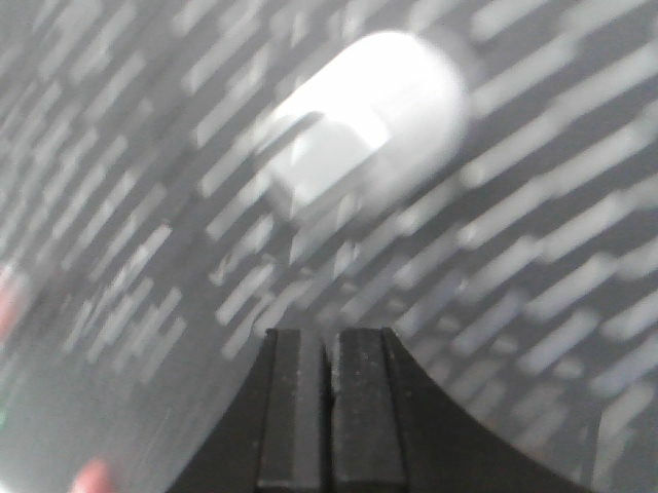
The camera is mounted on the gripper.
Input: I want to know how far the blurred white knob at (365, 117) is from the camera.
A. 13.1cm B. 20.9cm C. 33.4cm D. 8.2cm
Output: A. 13.1cm
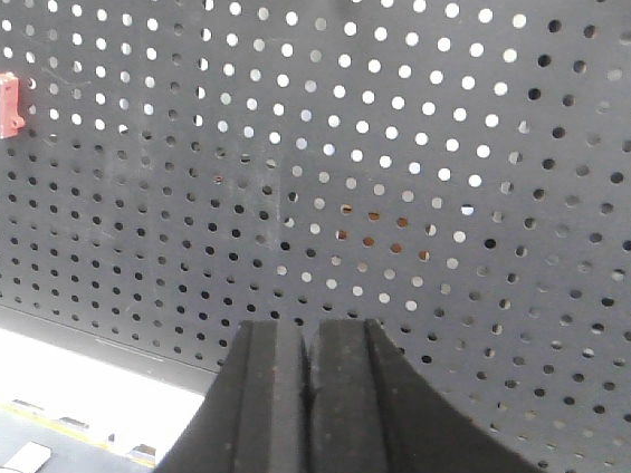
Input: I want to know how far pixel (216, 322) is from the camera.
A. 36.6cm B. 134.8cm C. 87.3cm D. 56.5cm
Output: A. 36.6cm
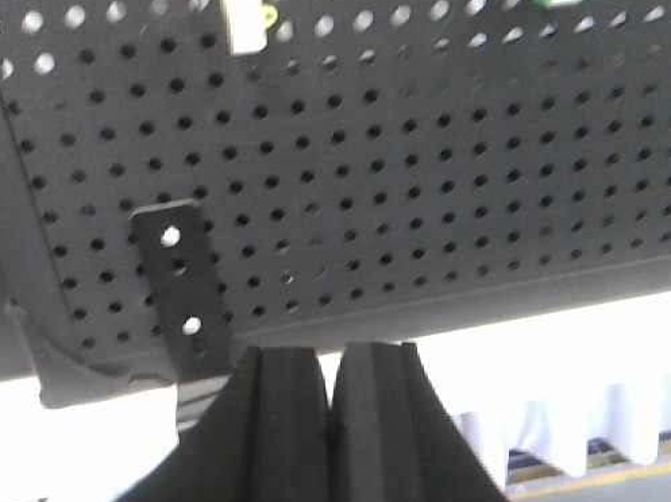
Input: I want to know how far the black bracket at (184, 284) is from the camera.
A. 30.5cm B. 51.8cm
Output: A. 30.5cm
